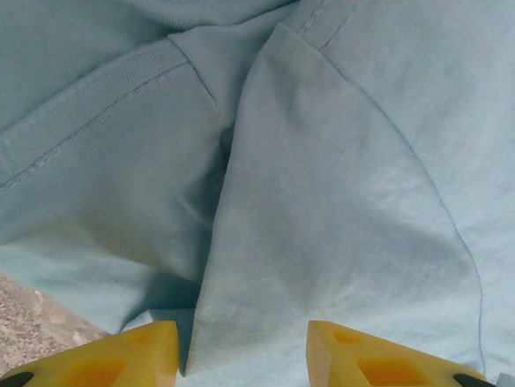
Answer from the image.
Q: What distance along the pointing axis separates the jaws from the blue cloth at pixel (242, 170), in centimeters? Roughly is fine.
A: 3 cm
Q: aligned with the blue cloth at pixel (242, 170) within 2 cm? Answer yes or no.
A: No
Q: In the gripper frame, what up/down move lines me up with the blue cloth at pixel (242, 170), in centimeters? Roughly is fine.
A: Up: 4 cm
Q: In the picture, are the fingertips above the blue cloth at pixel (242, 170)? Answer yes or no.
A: No
